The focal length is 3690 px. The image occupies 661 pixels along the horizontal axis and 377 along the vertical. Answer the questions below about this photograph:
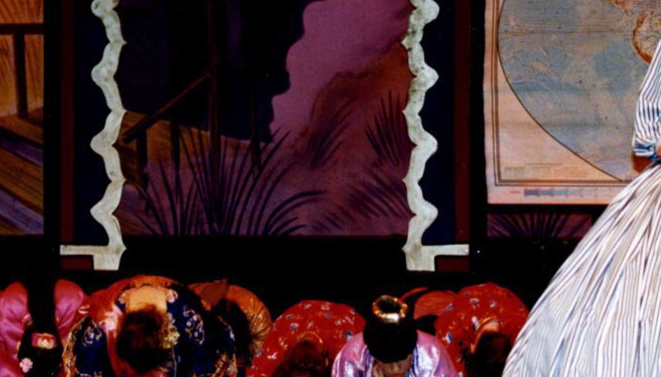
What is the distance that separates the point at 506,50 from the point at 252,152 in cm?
111

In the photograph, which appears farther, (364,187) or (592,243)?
(364,187)

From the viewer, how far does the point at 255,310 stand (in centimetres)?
1370

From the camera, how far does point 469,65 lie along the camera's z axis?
14.3 meters

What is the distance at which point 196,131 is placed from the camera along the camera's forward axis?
14713 millimetres

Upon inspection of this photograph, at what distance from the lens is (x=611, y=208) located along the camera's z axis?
9.06m

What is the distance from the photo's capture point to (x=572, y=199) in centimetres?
1409

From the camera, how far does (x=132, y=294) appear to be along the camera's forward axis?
11.4 m

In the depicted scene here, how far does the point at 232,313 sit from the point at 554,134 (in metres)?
1.62

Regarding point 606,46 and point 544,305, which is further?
point 606,46

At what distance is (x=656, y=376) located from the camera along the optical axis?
8313 mm

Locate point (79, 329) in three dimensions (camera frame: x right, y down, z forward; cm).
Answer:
(-78, 44, 1156)

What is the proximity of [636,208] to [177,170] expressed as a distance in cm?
598

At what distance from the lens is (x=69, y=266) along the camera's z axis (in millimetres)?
14865

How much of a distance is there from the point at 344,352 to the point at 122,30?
3.45 metres

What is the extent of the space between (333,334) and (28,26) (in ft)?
7.68

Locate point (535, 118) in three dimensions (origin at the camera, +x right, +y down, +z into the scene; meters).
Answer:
(0.78, -0.27, 14.17)

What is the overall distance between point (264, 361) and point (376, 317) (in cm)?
221

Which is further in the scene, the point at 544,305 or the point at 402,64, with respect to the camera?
the point at 402,64

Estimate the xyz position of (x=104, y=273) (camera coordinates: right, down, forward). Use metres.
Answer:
(-0.90, 0.34, 14.80)

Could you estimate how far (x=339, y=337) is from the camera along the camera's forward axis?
43.8 ft
